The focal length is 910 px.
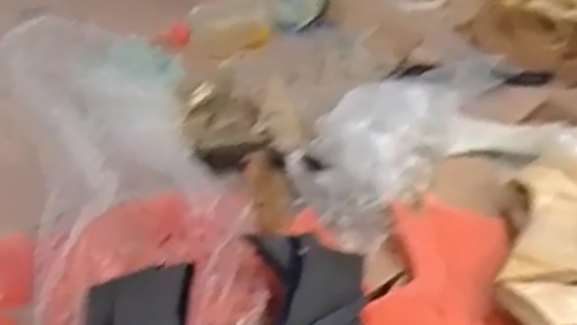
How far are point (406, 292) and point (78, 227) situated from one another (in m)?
0.28

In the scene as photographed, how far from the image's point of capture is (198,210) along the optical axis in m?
0.76

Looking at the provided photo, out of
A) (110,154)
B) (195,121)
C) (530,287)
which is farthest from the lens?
(195,121)

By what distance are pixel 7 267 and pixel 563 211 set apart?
0.47 m

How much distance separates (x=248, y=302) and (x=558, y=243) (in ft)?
0.83

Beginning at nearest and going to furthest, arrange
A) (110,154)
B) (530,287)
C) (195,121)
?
(530,287), (110,154), (195,121)

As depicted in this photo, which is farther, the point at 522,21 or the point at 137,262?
the point at 522,21

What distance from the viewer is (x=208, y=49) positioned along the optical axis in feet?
3.71

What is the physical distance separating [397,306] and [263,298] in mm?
104

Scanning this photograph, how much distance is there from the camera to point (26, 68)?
0.78 m

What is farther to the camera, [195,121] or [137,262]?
[195,121]

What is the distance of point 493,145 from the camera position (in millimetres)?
917

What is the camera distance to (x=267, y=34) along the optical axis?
3.730 feet

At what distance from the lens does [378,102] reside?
83.8cm

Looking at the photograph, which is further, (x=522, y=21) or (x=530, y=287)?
(x=522, y=21)

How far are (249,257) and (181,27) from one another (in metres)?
0.46

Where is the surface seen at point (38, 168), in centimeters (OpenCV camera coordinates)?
(-26.1, 0.7, 95.8)

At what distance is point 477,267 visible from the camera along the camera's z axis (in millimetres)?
756

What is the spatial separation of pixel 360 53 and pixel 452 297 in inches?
16.97

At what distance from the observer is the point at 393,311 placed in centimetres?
70.3

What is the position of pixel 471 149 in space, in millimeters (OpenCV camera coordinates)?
(179, -12, 896)

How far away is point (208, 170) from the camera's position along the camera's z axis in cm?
86.2

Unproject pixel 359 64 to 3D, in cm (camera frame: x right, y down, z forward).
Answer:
(8.2, -11.4, 107.7)
